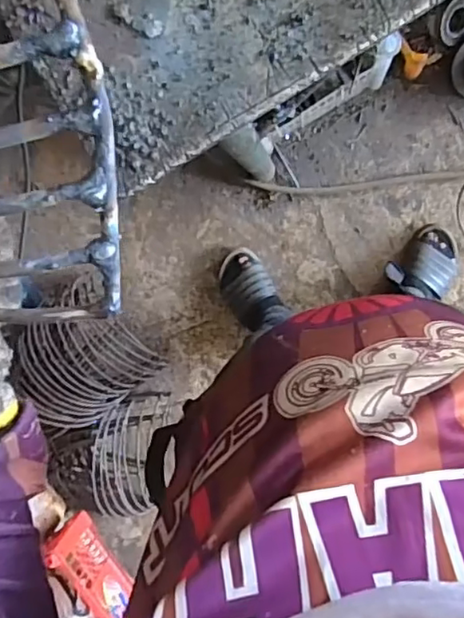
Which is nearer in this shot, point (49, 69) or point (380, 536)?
point (380, 536)

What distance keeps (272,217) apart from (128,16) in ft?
2.953

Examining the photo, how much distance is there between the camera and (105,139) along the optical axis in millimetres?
173

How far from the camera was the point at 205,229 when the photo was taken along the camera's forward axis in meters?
1.263

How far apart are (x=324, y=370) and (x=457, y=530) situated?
9.4cm

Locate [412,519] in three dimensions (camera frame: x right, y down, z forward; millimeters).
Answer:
(71, 82, 228)

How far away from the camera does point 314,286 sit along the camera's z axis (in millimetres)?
1249

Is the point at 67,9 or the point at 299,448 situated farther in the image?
the point at 299,448

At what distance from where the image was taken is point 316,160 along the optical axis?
1197 mm

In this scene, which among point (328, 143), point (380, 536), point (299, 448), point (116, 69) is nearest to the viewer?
point (380, 536)

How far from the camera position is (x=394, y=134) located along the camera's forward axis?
116.8cm

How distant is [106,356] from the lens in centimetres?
121.2

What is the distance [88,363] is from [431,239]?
73.8cm

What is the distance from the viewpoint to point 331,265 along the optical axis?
48.71 inches

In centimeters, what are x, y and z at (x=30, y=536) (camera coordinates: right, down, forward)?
(-9.4, 10.7, 29.7)

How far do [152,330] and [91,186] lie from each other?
113.9cm

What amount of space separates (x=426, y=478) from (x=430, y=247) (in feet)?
3.326

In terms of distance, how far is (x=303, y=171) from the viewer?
3.952 feet

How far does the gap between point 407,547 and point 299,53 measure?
270 mm

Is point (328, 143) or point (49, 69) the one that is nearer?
point (49, 69)

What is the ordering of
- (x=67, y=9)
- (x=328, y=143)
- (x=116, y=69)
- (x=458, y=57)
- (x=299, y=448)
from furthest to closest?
1. (x=328, y=143)
2. (x=458, y=57)
3. (x=116, y=69)
4. (x=299, y=448)
5. (x=67, y=9)

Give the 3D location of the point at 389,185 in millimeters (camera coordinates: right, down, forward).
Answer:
(330, -259, 1189)

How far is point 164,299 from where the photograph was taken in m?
1.297
